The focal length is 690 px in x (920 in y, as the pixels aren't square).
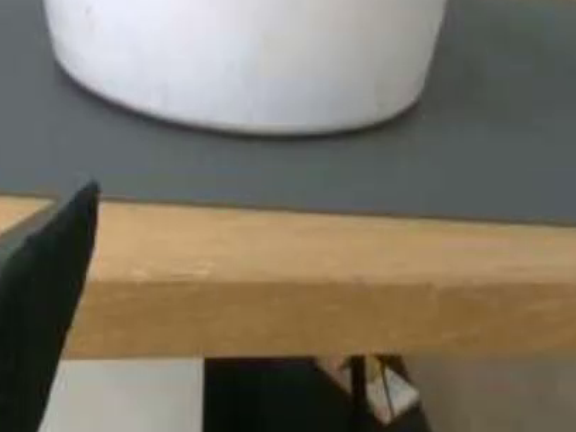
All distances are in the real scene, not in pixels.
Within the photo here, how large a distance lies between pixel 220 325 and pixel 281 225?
38 mm

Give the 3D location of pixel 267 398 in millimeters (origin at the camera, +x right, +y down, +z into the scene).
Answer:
(-38, 265, 1320)

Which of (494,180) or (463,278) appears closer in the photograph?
(463,278)

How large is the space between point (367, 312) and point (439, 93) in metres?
0.165

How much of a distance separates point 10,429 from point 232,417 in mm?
1207

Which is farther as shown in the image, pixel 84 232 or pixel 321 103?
pixel 321 103

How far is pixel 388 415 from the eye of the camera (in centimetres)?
132.0

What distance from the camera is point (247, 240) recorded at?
0.240 m

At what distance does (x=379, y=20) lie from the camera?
28.8 cm

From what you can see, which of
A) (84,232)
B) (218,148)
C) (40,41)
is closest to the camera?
(84,232)

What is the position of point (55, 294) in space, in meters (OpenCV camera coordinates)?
(-0.037, 0.010, 0.111)

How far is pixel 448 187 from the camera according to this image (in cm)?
28.3

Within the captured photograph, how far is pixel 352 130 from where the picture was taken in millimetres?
313

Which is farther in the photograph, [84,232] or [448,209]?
[448,209]

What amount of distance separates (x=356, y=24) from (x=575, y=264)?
0.364ft

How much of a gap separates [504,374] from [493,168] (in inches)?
53.58

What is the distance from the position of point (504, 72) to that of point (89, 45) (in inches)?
9.70

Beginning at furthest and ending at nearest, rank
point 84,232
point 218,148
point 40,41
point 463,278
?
point 40,41 > point 218,148 > point 463,278 > point 84,232

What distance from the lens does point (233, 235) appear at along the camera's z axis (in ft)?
0.788

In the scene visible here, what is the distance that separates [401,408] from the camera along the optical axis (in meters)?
1.336

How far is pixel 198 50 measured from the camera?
272mm

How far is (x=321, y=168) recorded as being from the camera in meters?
0.284

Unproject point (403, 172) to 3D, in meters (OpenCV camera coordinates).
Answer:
(0.049, -0.014, 0.290)
